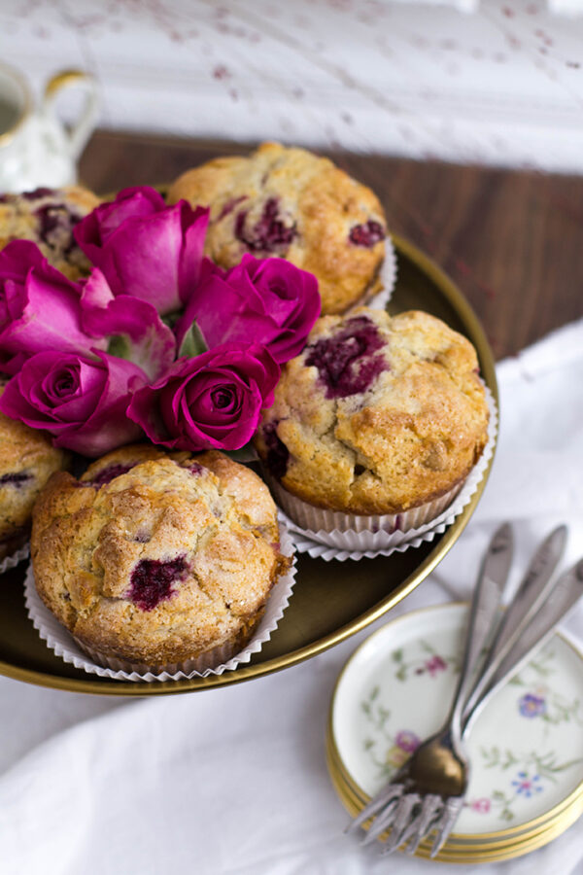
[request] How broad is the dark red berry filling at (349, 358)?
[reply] 26 mm
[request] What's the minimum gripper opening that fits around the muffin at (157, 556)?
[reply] 72 mm
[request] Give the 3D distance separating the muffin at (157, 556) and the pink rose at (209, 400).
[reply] 46 mm
